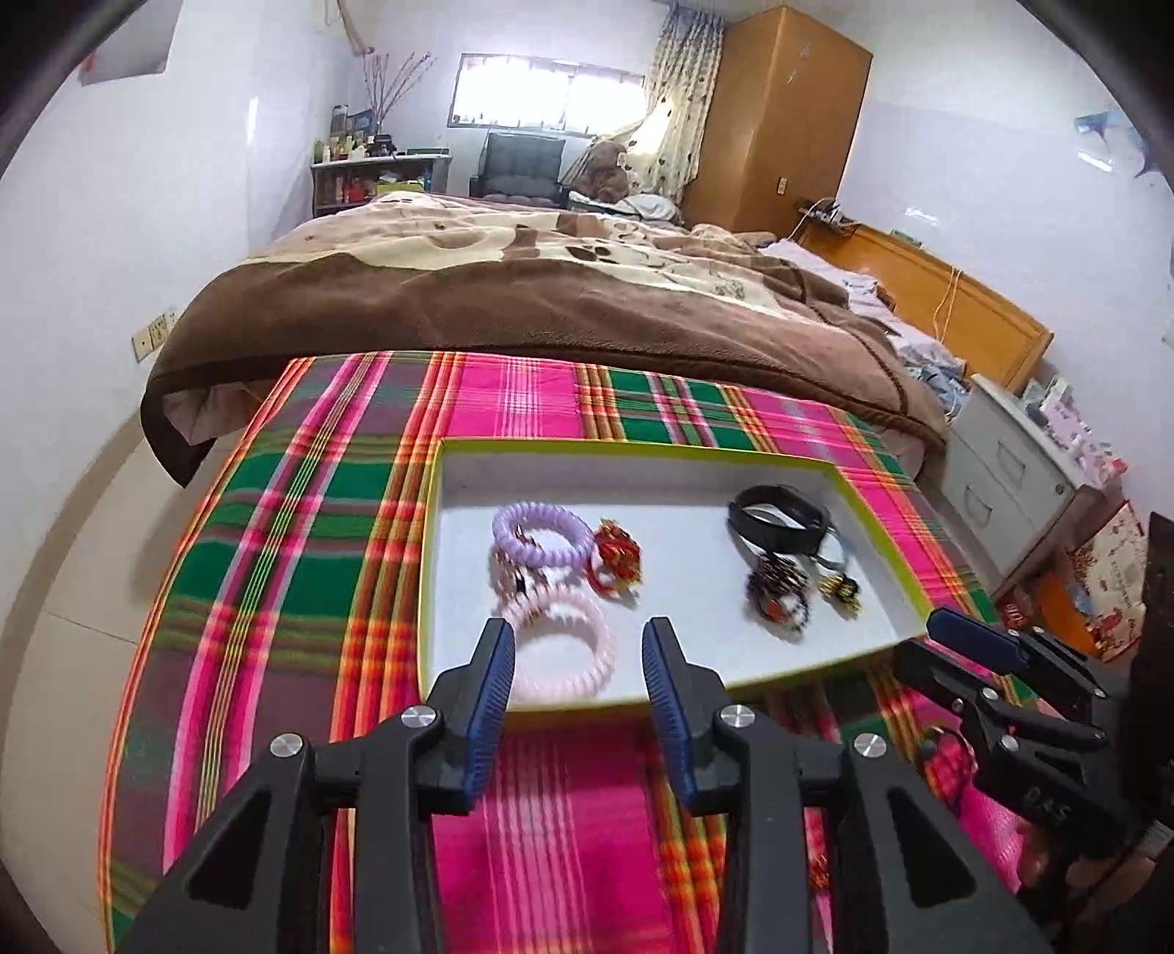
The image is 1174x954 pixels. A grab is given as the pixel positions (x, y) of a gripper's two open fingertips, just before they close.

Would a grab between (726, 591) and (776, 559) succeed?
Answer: No

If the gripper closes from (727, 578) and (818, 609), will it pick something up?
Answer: Yes

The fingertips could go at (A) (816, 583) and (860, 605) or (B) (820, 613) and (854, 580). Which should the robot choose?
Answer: B

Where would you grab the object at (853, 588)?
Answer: [[834, 630], [847, 568]]

